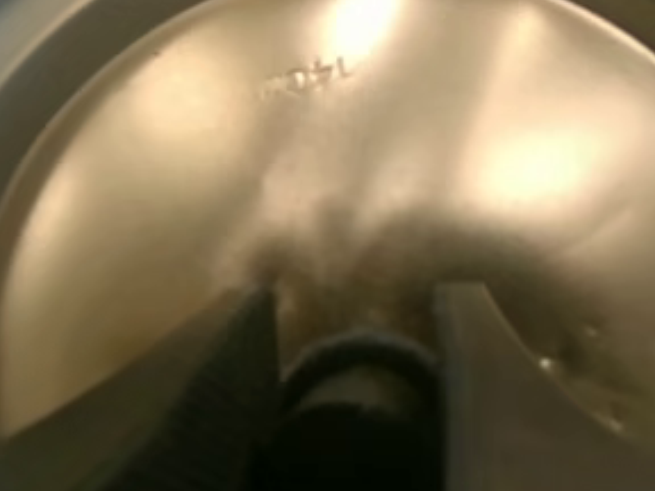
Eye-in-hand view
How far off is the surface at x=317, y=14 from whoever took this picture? About 14.5 cm from the camera.
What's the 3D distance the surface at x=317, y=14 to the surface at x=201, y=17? approx 2.0 cm
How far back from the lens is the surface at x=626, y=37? Close to 13.8 cm.
